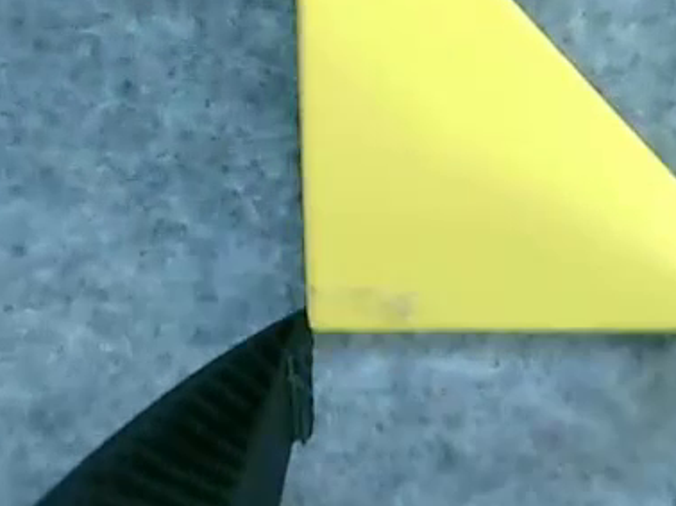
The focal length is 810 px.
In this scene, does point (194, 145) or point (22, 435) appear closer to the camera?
point (194, 145)

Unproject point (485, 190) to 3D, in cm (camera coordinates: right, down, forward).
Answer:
(1.9, -0.8, 10.3)

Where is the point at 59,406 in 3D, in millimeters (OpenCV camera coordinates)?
(-44, 24, 131)

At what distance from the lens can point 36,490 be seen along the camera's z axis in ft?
0.457

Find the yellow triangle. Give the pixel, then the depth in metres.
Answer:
(469,188), 0.103 metres

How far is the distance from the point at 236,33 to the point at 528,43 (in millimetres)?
37

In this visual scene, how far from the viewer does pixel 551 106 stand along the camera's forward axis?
3.89 inches

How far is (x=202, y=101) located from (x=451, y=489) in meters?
0.075

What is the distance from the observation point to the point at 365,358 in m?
0.124

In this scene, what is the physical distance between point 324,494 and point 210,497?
4.7 centimetres

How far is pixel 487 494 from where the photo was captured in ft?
0.446

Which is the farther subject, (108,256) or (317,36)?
(108,256)

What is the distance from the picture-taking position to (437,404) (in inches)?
5.04

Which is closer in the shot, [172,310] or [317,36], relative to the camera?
[317,36]

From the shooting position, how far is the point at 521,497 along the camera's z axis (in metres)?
0.136

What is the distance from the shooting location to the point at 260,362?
0.116 metres

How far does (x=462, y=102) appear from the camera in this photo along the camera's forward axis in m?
0.099

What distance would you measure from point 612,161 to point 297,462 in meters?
0.069
